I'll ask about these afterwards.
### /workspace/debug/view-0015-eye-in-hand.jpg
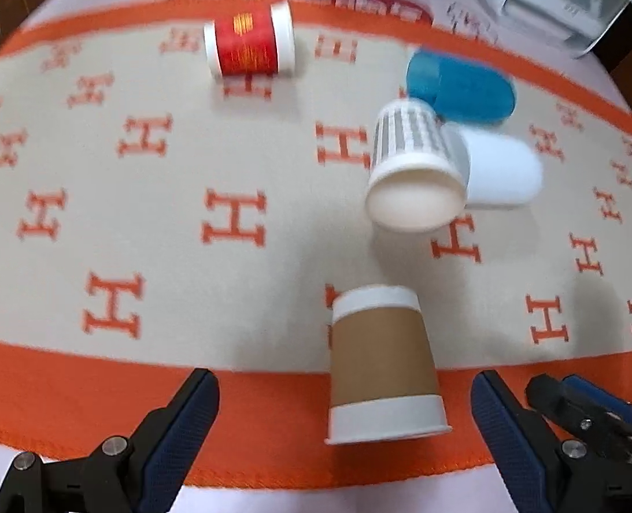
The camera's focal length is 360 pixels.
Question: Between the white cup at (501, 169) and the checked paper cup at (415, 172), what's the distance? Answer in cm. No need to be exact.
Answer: 9

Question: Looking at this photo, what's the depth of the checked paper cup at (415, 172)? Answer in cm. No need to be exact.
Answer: 22

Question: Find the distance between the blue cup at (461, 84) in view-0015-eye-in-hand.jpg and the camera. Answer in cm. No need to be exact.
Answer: 28

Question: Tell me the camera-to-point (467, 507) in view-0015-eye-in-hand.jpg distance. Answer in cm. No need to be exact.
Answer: 19

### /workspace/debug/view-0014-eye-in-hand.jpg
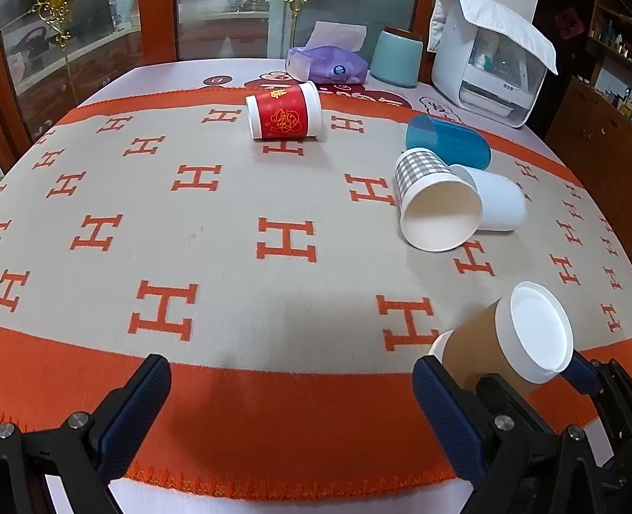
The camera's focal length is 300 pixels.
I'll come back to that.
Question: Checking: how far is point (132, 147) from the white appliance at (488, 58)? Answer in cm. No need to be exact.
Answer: 71

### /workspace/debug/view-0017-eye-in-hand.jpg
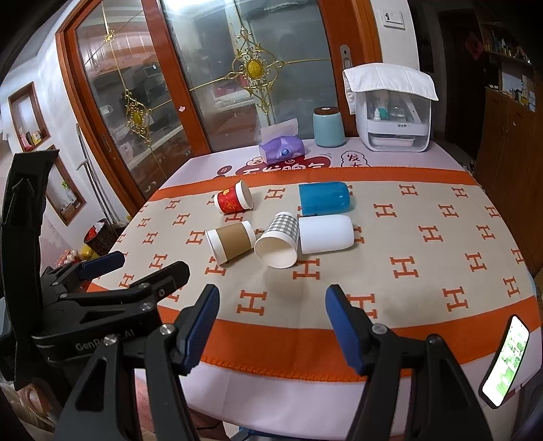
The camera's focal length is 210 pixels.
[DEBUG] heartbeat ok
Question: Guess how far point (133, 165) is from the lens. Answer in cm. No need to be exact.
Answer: 114

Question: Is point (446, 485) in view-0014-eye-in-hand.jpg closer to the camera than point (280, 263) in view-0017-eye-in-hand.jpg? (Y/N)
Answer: Y

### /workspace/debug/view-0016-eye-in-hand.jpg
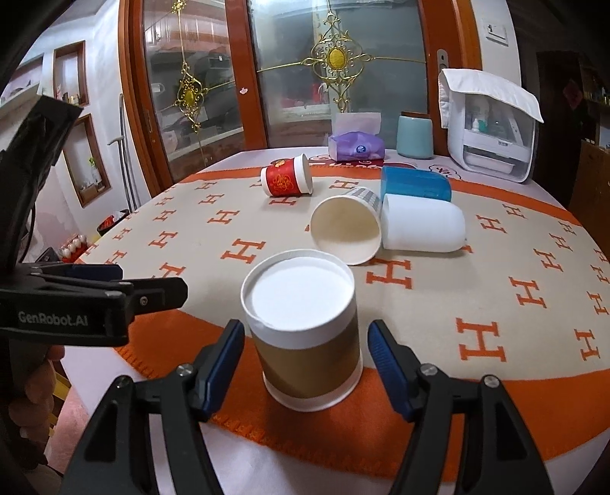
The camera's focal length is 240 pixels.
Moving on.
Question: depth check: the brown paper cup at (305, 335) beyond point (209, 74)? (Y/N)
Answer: N

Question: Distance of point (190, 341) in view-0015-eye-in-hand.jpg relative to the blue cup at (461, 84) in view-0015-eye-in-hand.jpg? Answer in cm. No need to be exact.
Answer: 31

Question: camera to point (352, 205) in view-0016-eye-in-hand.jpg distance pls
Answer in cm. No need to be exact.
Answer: 21

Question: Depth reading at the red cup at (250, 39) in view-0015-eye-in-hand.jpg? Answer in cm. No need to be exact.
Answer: 27

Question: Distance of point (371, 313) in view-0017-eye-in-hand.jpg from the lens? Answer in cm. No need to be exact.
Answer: 26

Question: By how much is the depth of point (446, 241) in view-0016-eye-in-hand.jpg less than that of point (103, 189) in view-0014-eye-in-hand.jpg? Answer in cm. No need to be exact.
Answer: 4

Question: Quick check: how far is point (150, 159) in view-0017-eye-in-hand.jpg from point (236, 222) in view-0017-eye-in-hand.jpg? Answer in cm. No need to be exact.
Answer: 114

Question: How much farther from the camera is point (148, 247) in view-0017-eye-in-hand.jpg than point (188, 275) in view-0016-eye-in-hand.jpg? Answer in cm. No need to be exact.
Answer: 24

